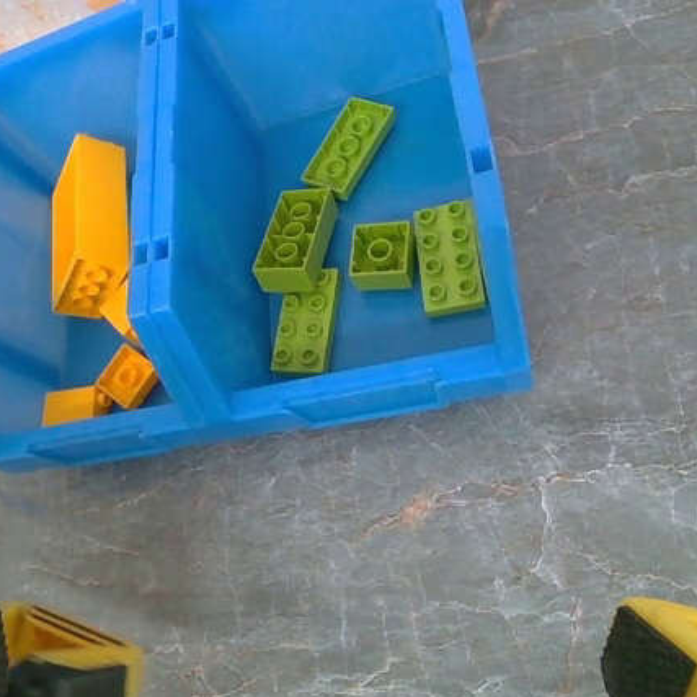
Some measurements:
Longest visible extent of the green lego at (340,162)? Reply in plain English.

It's 6.3 centimeters long.

The blue bin at (257,77) — depth? Reply in plain English.

Its depth is about 39.8 centimeters.

Taking depth into account, what's the distance between the square green brick at (381,253) and the blue bin at (257,77)? Reply in plain English.

Somewhere around 14.5 centimeters.

